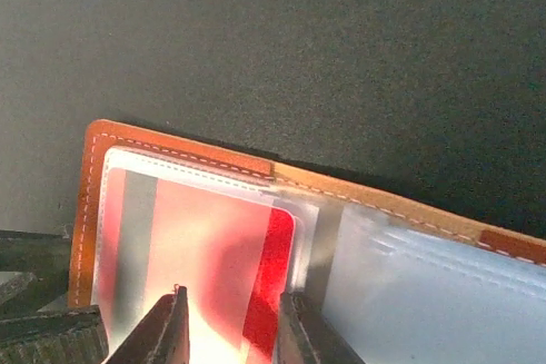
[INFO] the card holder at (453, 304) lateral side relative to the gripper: right
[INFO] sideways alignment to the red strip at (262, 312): 0.007 m right
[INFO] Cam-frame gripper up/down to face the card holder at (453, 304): up
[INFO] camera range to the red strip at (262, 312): 0.098 m
